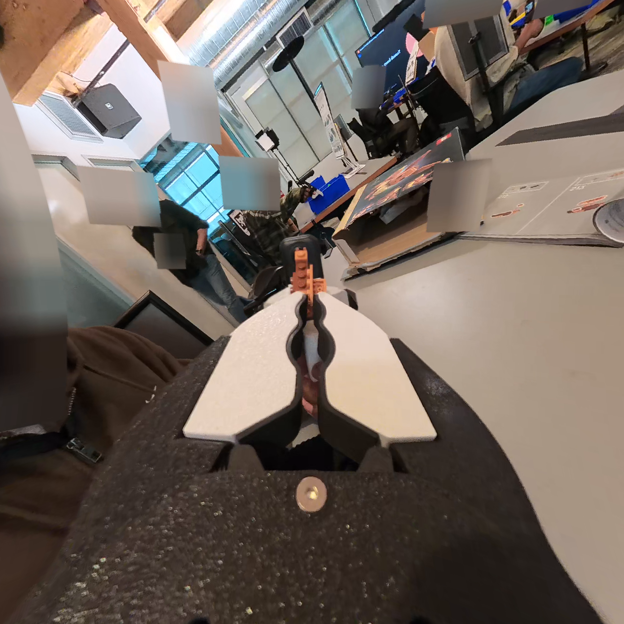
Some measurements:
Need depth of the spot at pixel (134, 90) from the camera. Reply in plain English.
It's 3.31 m away.
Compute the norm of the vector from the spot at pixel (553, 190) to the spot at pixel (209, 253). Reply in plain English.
My estimate is 2.33 m.
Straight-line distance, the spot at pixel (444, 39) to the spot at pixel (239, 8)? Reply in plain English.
Looks like 3.38 m.
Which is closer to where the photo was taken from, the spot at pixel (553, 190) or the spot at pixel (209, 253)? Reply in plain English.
Closer: the spot at pixel (553, 190)
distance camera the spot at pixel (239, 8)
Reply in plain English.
It's about 3.35 m away.
